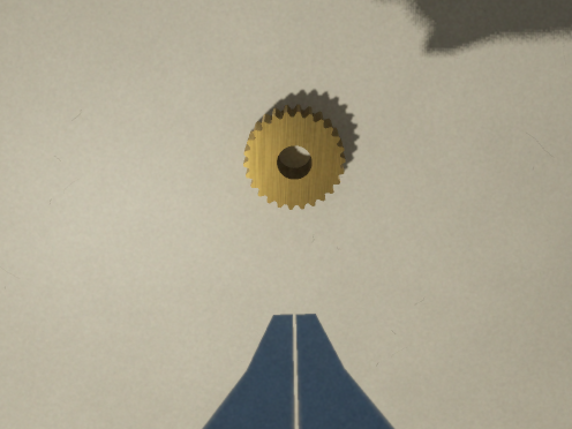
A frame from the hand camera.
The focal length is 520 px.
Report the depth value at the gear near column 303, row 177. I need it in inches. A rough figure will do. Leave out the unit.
8

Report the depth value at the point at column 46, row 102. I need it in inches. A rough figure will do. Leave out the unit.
8

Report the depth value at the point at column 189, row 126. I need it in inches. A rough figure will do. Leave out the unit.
8

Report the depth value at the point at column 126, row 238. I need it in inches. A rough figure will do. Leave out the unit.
9

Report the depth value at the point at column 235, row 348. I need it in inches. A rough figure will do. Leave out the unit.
10

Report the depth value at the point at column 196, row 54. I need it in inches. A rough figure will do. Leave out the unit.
8

